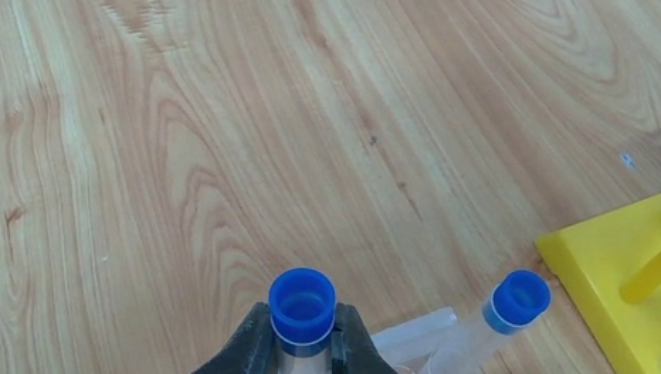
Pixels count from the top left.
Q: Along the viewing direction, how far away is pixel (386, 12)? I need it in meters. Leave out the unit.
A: 0.332
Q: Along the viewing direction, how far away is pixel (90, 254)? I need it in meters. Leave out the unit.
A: 0.252
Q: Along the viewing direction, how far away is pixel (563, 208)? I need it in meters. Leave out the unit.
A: 0.270
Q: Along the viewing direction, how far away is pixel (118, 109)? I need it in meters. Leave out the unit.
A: 0.292
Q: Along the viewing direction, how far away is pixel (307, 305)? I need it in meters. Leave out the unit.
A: 0.116
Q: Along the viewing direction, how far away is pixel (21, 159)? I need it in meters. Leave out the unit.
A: 0.276
